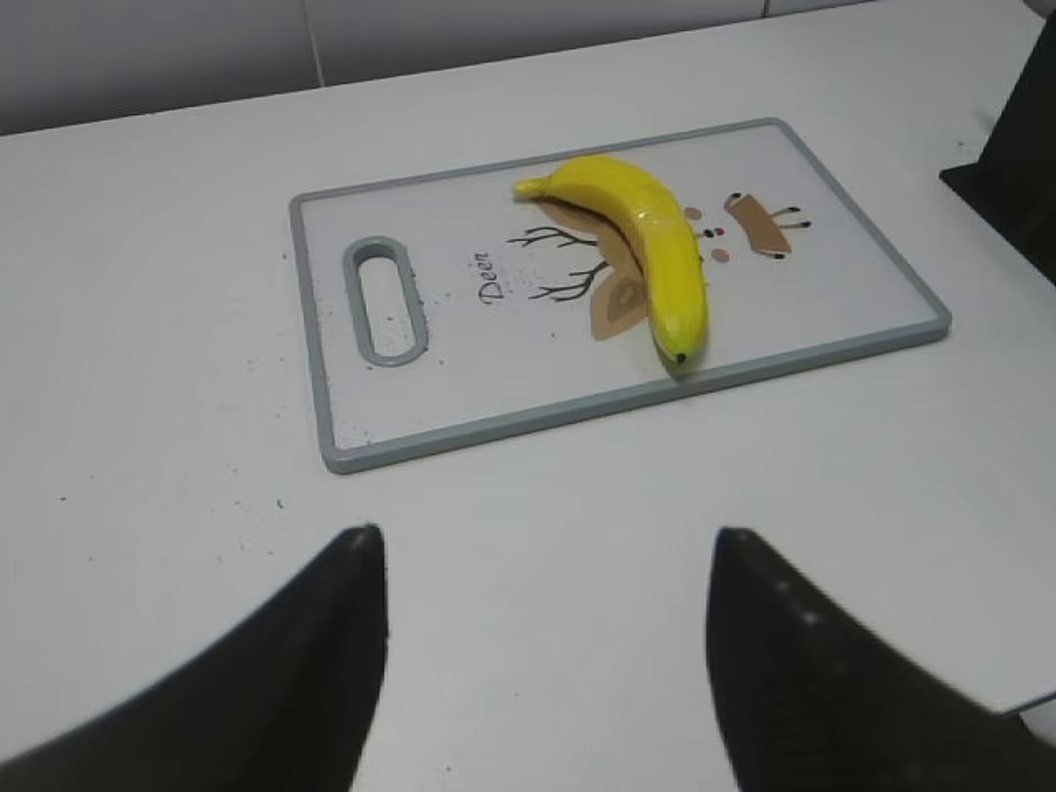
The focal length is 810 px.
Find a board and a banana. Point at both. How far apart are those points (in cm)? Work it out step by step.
Board: pixel (504, 329), depth: about 46.9 cm
Banana: pixel (614, 188), depth: about 50.4 cm
Offset across the image: about 11.2 cm
Depth offset = 50.4 - 46.9 = 3.5 cm
Distance = sqrt(offset across the image^2 + depth offset^2) = sqrt(11.2^2 + 3.5^2) = 11.7 cm
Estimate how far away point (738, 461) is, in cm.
41.9
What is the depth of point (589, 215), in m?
0.533
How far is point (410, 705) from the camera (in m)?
0.339
